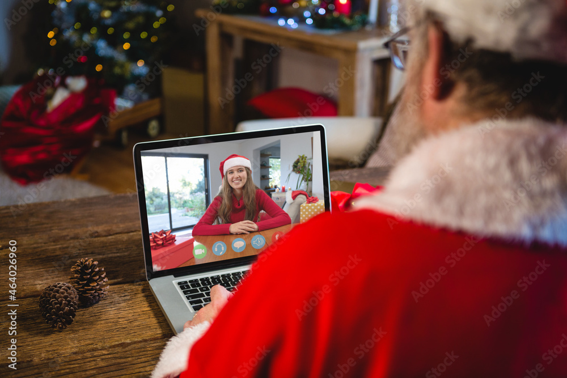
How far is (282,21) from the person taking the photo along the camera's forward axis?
8.96ft

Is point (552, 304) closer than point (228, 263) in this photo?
Yes

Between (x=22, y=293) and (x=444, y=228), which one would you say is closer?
(x=444, y=228)

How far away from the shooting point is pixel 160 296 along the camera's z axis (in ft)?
2.67

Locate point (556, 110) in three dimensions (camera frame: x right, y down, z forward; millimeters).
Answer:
(240, -69, 421)

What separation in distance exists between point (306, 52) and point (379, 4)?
0.73 metres

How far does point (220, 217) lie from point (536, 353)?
1.92ft

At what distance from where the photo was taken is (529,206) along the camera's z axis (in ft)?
1.35

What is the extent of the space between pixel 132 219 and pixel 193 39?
9.86 feet

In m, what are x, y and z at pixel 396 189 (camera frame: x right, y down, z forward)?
(0.11, 0.00, 0.46)

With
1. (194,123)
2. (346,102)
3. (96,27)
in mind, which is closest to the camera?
(346,102)

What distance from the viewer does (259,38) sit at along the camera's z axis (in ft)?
9.17

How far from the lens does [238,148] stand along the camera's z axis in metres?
0.91

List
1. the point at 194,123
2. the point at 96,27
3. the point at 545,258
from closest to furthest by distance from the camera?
the point at 545,258 < the point at 96,27 < the point at 194,123

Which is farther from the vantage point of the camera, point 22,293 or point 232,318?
point 22,293

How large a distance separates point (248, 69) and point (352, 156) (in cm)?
187

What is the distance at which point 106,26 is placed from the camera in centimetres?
305

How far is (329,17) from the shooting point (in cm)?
247

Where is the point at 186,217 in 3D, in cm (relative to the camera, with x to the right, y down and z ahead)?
(-18, 5, 88)

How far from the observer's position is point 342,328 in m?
0.43

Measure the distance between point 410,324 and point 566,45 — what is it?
268 millimetres

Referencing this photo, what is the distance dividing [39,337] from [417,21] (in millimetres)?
672

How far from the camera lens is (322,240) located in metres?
0.44
